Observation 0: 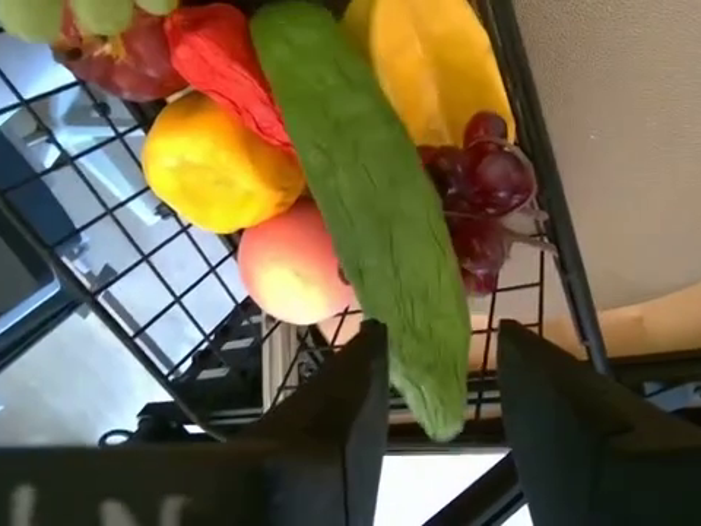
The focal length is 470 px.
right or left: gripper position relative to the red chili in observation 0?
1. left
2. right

2

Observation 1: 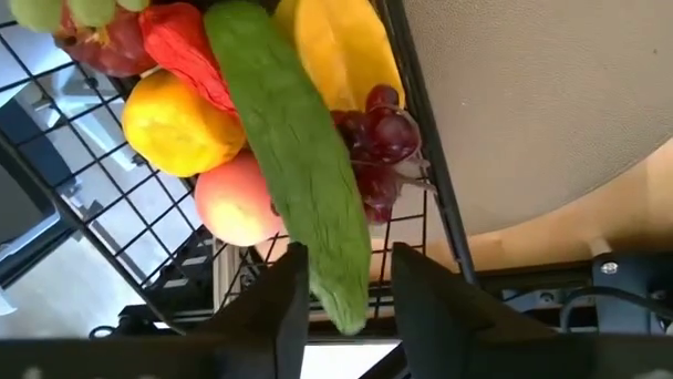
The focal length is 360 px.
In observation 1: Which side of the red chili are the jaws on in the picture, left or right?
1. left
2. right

2

